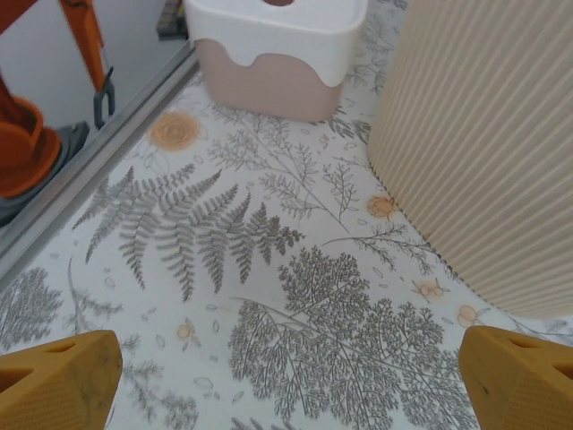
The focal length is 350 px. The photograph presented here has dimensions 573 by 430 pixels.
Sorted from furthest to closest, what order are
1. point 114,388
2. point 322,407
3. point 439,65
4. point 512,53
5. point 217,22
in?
point 217,22
point 322,407
point 439,65
point 512,53
point 114,388

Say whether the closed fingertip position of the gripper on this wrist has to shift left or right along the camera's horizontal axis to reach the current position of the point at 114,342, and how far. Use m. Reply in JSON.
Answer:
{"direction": "left", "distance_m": 0.046}

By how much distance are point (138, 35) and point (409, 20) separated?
0.268m

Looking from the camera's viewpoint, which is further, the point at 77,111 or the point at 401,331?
the point at 77,111

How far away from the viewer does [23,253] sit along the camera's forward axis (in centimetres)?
24.3

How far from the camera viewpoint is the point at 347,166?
0.921 ft

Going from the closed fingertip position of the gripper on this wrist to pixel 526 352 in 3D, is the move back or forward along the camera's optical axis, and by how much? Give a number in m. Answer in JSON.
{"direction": "back", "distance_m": 0.019}

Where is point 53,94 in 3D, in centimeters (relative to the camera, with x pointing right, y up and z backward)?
(-18.6, 9.8, -28.3)

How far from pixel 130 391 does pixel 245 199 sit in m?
0.141

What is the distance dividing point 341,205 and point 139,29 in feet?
0.858

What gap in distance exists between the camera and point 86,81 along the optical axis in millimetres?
308

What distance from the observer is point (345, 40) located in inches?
9.01

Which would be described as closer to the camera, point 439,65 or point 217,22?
point 439,65

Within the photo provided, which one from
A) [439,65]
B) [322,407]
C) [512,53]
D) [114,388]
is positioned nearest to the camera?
[114,388]

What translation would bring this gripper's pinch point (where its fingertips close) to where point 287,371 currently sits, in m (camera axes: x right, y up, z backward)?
(0.001, -0.058, -0.115)

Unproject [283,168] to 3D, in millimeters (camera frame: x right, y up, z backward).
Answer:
(1, 36, -276)

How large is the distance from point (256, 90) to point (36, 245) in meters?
0.195

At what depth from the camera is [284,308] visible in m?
0.225

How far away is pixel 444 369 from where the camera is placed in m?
0.214

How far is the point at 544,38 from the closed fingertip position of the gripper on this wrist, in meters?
0.133

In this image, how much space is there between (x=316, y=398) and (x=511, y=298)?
13.5 centimetres

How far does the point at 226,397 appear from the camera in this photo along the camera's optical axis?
20.0cm

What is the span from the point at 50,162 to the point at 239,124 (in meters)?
0.170

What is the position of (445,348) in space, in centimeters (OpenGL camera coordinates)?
(10.2, -8.4, -21.9)

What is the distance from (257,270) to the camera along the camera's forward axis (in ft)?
0.774

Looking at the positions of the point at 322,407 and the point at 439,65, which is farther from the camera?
the point at 322,407

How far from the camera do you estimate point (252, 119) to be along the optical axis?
0.298m
